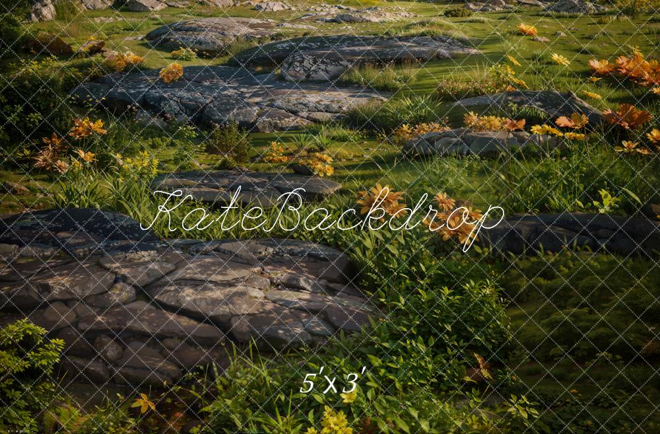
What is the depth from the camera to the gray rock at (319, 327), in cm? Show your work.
Opposite edges: (302, 320), (332, 333)
True size parallel to the image plane ~ 30.2 cm
Size in the image = sqrt((332 - 302)**2 + (333 - 320)**2) = 33 px
Focal length ~ 520 px
Depth = focal length * true size / size in the image = 520 * 30.2 / 33 = 475.9 cm
